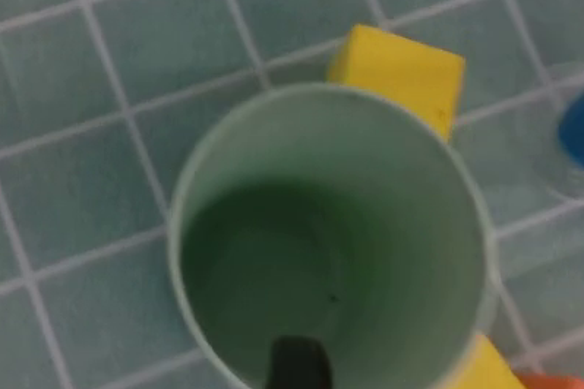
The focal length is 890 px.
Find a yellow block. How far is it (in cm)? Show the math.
Pixel: (414, 75)
Opposite edges: (345, 44), (457, 100)
Size in the image = sqrt((457 - 345)^2 + (100 - 44)^2) = 125 px
Physical size: about 4.0 cm
Depth = focal length * physical size / size in the image = 890 * 4.0 / 125 = 28.5 cm
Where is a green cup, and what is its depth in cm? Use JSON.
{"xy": [330, 223], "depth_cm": 29.7}
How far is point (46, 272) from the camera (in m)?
0.291
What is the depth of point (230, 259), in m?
0.298
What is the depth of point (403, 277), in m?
0.258
